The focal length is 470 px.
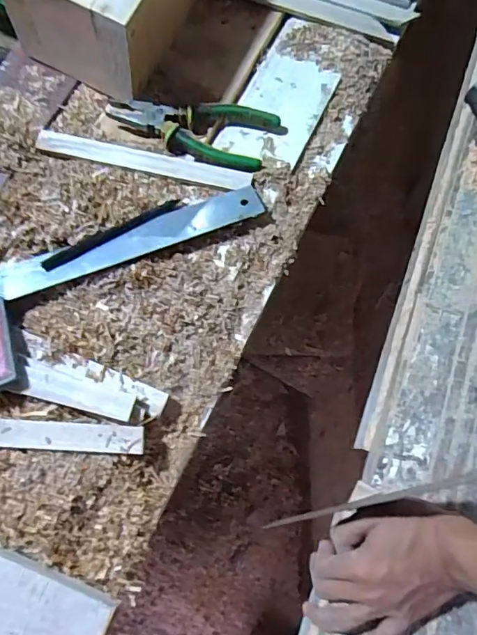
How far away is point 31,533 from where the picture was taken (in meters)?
0.387

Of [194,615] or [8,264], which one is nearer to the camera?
[8,264]

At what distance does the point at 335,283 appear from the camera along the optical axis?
0.873 m

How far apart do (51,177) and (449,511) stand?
0.486m

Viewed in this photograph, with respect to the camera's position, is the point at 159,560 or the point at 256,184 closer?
the point at 256,184

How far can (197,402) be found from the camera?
0.441 m

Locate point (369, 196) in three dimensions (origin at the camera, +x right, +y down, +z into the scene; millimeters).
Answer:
(266, -248, 953)

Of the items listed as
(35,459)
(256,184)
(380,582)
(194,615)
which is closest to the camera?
(380,582)

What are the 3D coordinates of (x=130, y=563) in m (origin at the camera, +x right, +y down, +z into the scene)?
(-0.091, 0.206, 0.391)

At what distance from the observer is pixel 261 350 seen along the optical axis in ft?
2.721

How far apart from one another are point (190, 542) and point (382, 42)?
2.574ft

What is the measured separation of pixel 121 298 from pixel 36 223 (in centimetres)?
11.2

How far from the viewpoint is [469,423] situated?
16.87 inches

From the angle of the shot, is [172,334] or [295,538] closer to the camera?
[172,334]

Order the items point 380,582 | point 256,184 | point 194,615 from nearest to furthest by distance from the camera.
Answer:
point 380,582 → point 256,184 → point 194,615

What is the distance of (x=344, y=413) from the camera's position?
0.906 m

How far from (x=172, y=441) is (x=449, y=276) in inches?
12.47

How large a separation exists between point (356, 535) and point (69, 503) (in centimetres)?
24.1

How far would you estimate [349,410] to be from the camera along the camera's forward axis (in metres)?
0.909

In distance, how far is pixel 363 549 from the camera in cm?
37.6

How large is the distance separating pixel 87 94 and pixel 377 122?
61.0 centimetres

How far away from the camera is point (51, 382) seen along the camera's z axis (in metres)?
0.409

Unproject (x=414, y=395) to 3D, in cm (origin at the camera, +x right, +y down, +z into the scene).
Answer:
(16.4, 7.2, 43.6)
